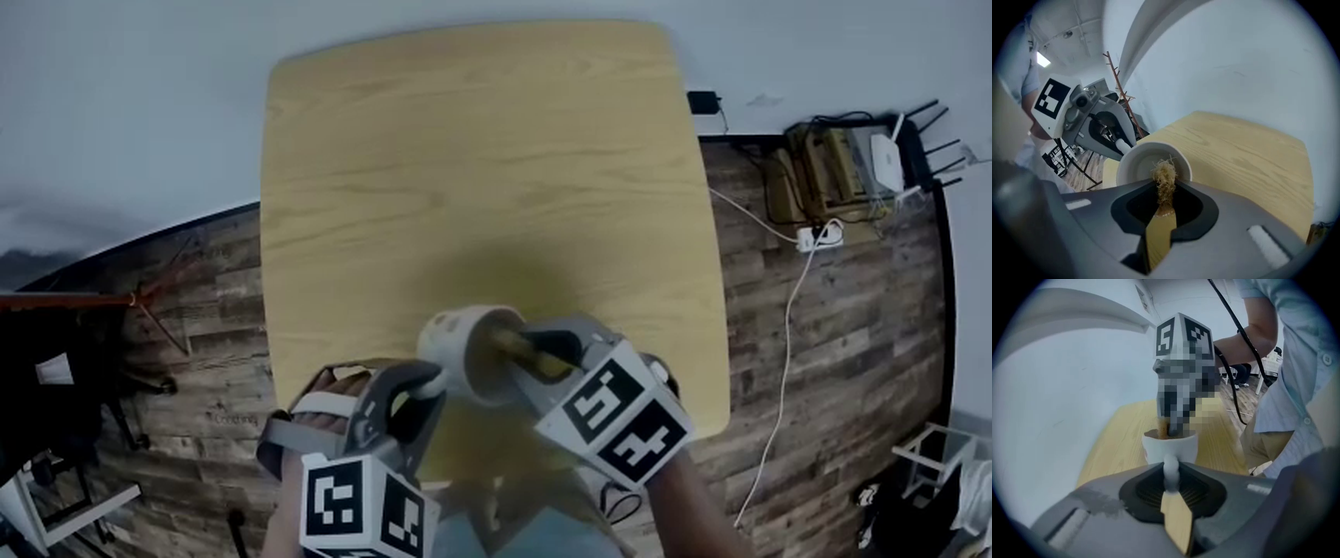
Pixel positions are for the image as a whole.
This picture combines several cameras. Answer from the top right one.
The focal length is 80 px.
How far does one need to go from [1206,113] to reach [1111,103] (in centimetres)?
46.6

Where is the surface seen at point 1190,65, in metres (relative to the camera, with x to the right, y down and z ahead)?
(0.123, -0.399, 0.350)

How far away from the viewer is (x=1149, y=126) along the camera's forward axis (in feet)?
5.224

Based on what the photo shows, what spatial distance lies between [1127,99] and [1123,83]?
3.339ft

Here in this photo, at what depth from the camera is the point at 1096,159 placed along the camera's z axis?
1.774 meters

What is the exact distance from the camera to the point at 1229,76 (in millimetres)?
245

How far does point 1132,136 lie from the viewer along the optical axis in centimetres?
13.2

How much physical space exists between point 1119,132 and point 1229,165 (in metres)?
0.260

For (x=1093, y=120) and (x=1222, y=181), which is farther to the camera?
(x=1222, y=181)

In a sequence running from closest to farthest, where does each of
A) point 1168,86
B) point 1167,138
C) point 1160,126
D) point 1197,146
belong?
1. point 1197,146
2. point 1167,138
3. point 1168,86
4. point 1160,126

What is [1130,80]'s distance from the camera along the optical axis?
112.8 centimetres

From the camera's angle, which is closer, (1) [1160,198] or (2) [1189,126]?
(1) [1160,198]

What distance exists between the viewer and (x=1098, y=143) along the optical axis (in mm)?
113

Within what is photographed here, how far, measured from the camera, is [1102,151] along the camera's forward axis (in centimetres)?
11.6

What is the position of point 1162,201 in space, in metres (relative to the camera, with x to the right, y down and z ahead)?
(-0.007, 0.084, 0.093)

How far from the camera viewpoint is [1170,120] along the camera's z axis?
849mm

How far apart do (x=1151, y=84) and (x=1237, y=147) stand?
0.880 meters
